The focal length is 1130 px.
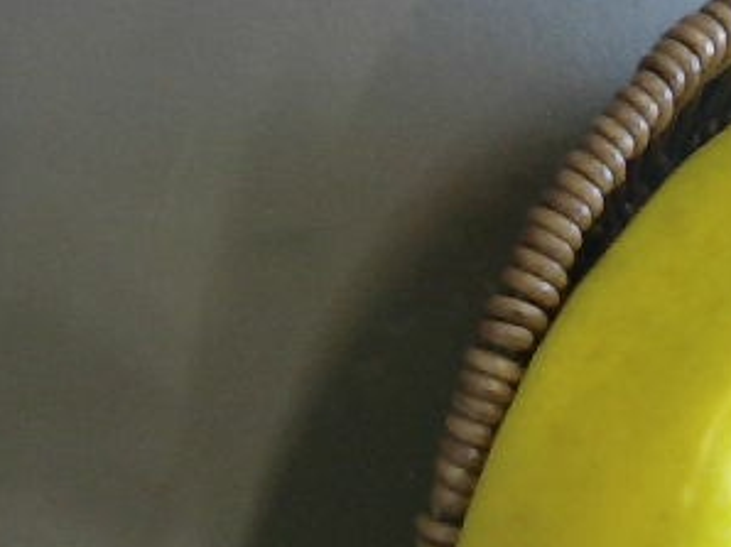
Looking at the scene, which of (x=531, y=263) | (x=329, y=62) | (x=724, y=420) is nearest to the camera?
(x=724, y=420)

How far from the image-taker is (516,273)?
0.532ft

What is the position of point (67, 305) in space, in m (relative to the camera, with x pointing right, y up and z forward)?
(-0.043, -0.004, 0.174)

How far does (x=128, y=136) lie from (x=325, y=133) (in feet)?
0.108

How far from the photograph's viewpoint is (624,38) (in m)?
0.220

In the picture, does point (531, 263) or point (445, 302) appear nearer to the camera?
point (531, 263)

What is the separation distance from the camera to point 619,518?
138 mm

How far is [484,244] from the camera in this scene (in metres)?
0.211

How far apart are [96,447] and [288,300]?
3.7cm

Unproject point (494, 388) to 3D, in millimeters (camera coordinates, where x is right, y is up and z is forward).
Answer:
(18, -16, 161)

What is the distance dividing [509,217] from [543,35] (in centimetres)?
3.5

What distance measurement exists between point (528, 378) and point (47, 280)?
0.071 m

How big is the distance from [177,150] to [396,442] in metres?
0.068

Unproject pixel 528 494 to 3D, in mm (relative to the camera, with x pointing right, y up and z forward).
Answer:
(21, -28, 144)

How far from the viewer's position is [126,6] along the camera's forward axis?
0.555ft

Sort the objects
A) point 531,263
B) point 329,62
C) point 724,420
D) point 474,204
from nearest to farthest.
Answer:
1. point 724,420
2. point 531,263
3. point 329,62
4. point 474,204

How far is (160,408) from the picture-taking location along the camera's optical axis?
184 mm

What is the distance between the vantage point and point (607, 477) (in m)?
0.140

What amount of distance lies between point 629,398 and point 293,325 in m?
0.068

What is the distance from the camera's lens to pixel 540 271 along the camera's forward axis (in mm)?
162

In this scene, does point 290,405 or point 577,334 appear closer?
point 577,334

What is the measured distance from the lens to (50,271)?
6.75 inches
